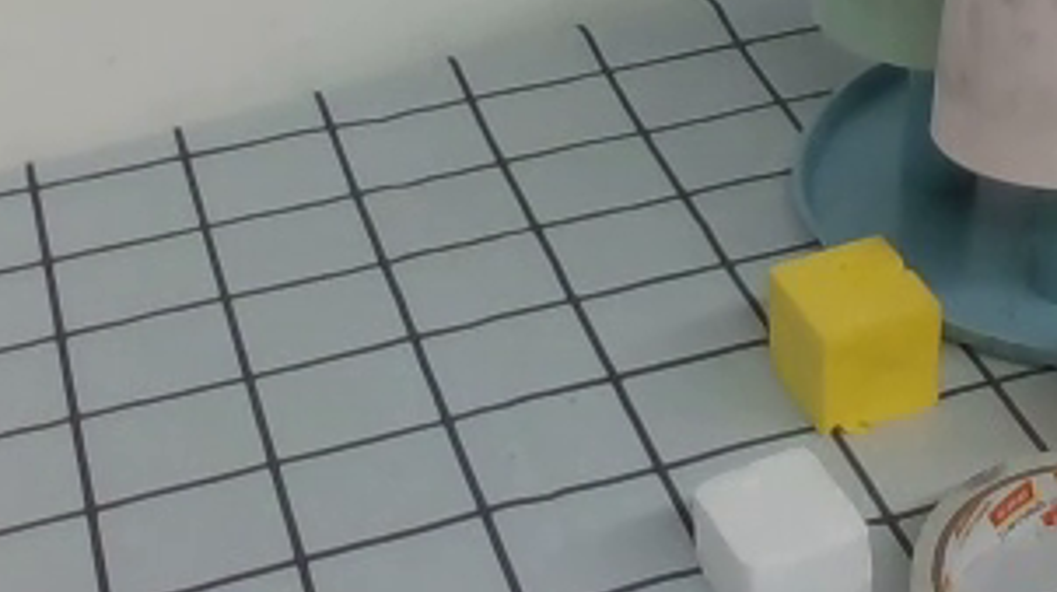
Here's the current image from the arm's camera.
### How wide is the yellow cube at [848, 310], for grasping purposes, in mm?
About 45 mm across.

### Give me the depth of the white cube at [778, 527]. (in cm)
Estimated at 48.8 cm.

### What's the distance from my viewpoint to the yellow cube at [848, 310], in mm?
540 mm, roughly.

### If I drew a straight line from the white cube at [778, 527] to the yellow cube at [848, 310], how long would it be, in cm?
Approximately 7.4 cm.

